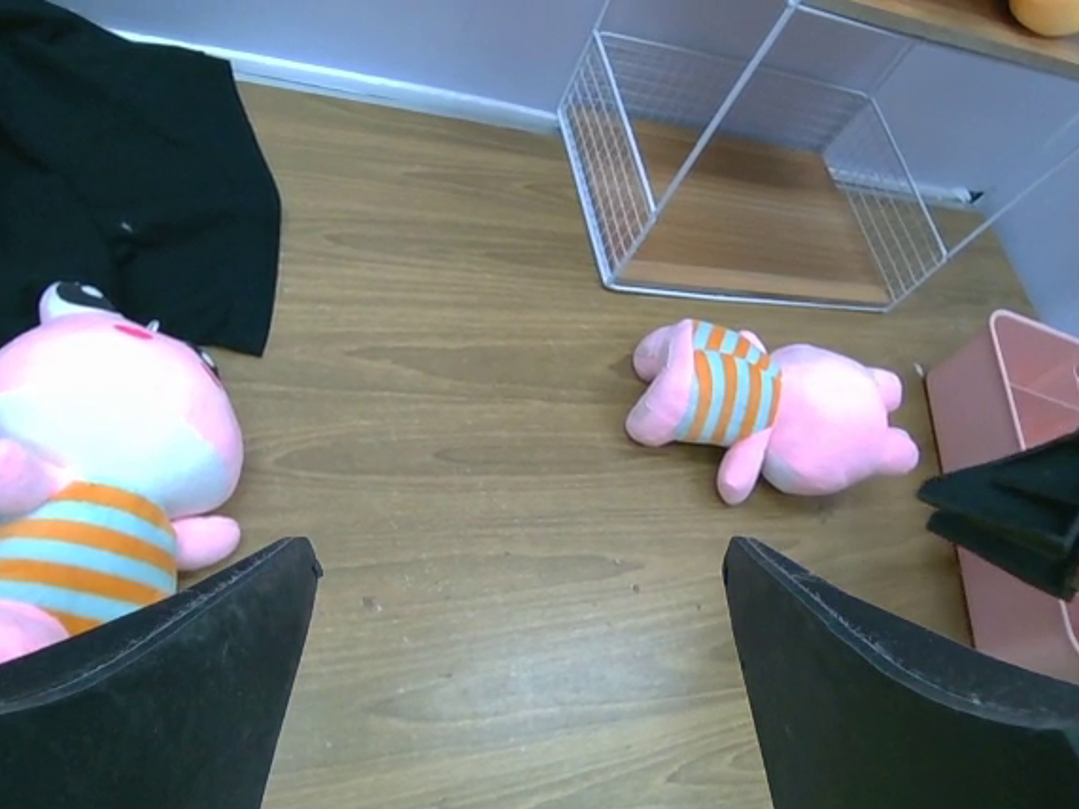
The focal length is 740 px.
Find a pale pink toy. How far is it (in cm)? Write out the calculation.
Position in the image: (800, 414)
Opposite edges: (644, 396), (917, 458)
Size in the image = sqrt((917 - 644)^2 + (458 - 396)^2) = 280 px
Actual size ≈ 19.7 cm
Distance from the camera = focal length * actual size / size in the image = 740 * 19.7 / 280 = 52.1 cm
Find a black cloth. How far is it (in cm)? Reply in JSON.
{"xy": [102, 165], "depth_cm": 45.4}
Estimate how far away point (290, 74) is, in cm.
56.1
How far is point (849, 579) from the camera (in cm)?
54.4
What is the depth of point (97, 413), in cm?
31.9
